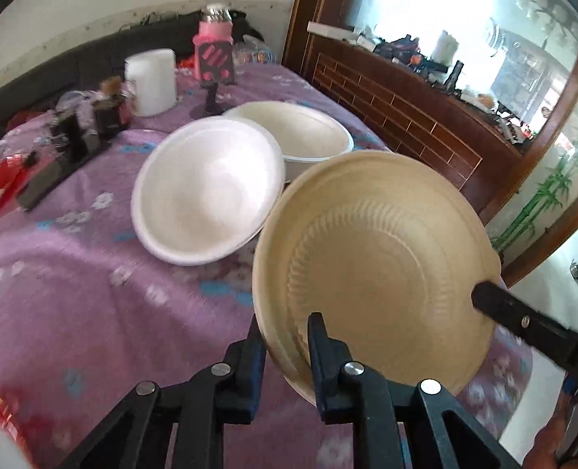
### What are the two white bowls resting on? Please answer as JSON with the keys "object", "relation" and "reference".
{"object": "two white bowls", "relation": "on", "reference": "tablecloth"}

### how far between the purple tablecloth at <86, 298> and point <277, 217>
Answer in a sentence.
My estimate is 18.1 centimetres.

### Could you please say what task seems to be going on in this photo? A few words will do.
Picking up or moving a bowl

### From the camera's point of view, which is nearer: the purple tablecloth at <86, 298> or point <306, 389>? Tell me briefly.
Going with point <306, 389>.

### Check if point <287, 82> is closer to camera than point <277, 217>. (Y/N)
N

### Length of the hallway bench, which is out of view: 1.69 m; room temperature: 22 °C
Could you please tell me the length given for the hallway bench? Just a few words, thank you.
1.69 m

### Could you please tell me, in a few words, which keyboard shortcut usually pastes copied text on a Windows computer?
Ctrl+V

### Has point <129, 119> got more than 70 centimetres of space between it and the camera? (Y/N)
N

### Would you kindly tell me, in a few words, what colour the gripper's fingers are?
Black

